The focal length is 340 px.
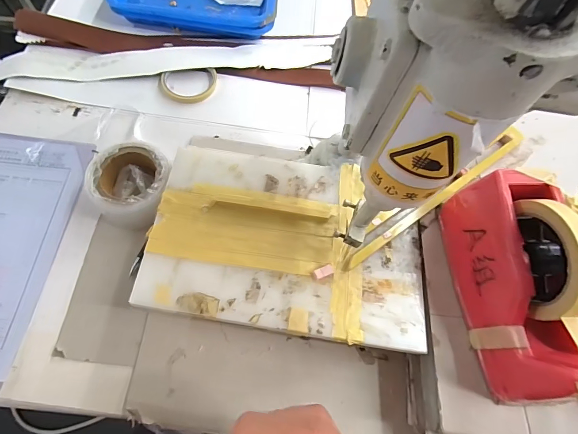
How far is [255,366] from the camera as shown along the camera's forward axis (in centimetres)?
38.7

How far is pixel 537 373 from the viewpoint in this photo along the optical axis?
30.2 cm

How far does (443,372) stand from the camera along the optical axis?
13.87 inches

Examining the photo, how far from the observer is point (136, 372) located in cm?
36.5

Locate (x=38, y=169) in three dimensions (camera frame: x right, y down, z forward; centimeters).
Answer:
(-34.3, -6.4, 43.9)

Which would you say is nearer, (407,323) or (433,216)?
(407,323)

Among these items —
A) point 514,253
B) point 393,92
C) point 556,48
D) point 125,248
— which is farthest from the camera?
point 125,248

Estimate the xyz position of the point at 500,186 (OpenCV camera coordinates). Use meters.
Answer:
(0.194, -0.029, 0.338)

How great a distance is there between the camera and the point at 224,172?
411 millimetres

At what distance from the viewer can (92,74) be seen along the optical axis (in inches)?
19.69

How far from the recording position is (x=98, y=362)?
0.36m

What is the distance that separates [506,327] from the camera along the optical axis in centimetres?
32.9

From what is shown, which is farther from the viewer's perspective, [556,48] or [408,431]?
[408,431]

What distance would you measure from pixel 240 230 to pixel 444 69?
0.873ft

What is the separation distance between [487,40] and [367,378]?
35.7cm

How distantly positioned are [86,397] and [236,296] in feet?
0.62

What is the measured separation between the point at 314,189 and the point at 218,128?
19.7 centimetres

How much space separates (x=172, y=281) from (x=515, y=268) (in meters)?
0.32

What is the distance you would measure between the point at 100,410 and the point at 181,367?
8.9 cm

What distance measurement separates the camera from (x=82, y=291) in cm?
38.9

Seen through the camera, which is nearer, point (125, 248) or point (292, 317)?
point (292, 317)

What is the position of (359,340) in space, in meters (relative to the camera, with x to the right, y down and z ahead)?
(0.067, 0.121, 0.352)

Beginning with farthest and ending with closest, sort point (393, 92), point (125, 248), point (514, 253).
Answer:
point (125, 248) > point (514, 253) > point (393, 92)
